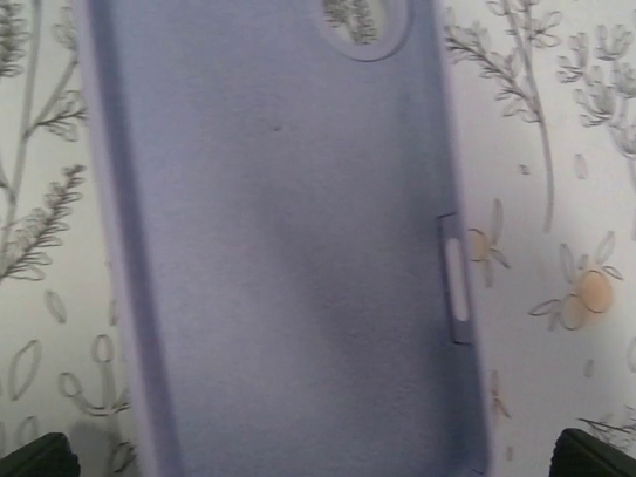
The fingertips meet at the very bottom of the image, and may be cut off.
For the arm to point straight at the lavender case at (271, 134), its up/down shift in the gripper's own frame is fifty-four millimetres up.
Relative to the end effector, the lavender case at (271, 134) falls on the left.
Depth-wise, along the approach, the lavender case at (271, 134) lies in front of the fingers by forty millimetres.
